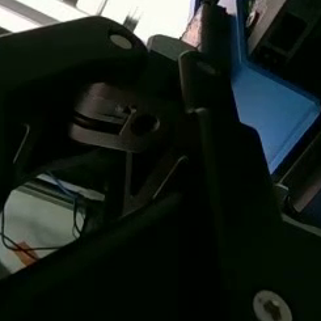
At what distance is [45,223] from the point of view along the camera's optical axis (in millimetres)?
1401

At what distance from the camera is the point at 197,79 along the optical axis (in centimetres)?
10.9

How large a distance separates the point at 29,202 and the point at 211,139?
1.324 m

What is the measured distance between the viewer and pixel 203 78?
0.110m

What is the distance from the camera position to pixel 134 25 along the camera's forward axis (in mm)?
336

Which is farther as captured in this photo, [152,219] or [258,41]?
[258,41]

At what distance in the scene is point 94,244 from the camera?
0.244 feet

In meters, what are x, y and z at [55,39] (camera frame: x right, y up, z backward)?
(-0.020, 0.024, -0.102)

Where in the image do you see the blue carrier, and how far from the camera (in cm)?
(266, 108), 13.1 cm

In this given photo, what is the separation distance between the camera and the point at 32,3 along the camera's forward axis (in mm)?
333

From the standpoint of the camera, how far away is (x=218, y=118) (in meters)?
0.096

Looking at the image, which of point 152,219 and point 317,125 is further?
point 317,125

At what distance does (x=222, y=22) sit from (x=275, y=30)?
26mm

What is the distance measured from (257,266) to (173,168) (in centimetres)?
3.0

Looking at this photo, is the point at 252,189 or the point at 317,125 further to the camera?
the point at 317,125

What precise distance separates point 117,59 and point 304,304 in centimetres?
5.8

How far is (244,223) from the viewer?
7.8 centimetres

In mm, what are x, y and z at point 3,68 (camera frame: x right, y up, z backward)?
(-27, 16, -90)
